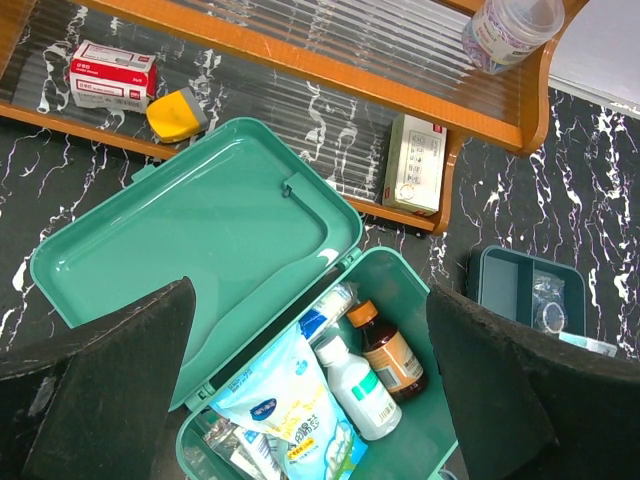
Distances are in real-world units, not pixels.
pixel [473, 174] → pixel [94, 445] length	20.4 inches.
point-to-point distance pixel [117, 251]–pixel [562, 300]	19.9 inches.
pixel [538, 366] distance to camera	3.0 inches.
